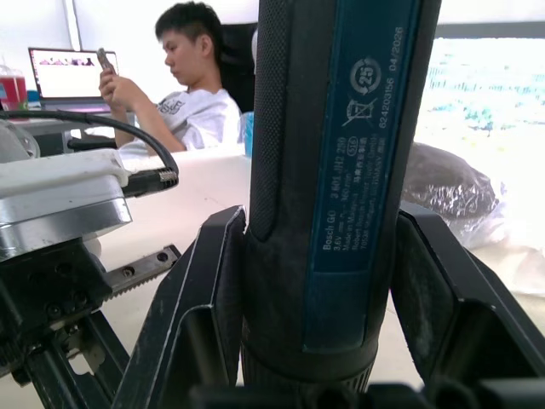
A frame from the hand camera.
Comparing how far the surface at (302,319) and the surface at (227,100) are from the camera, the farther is the surface at (227,100).
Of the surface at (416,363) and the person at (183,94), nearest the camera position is the surface at (416,363).
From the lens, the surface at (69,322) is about 12 cm away.
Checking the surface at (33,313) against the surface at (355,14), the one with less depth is the surface at (355,14).
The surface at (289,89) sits 6 cm from the camera.
